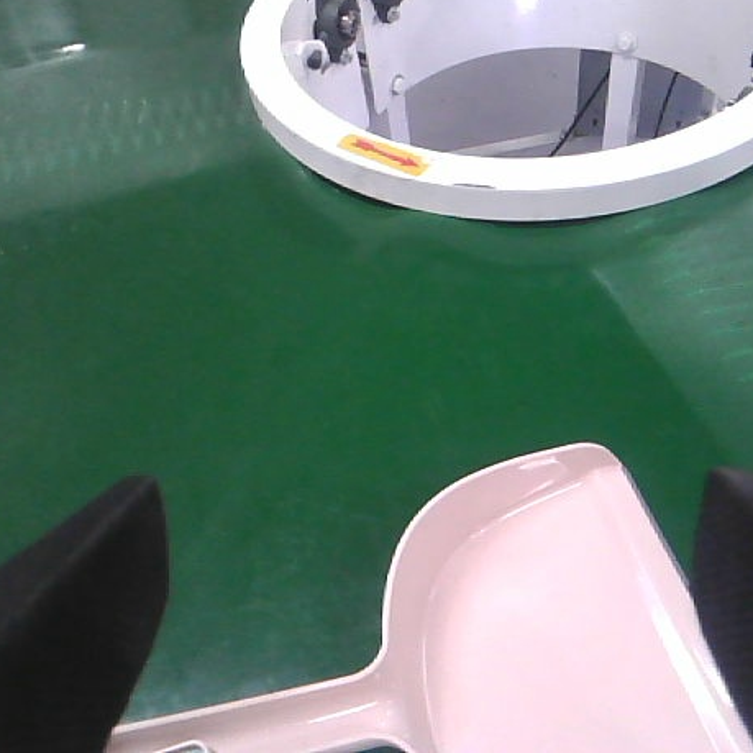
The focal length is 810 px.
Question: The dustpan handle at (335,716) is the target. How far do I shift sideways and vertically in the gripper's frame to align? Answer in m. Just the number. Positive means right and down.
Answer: [-0.040, 0.212]

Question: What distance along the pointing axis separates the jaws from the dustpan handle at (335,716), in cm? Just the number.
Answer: 16.2

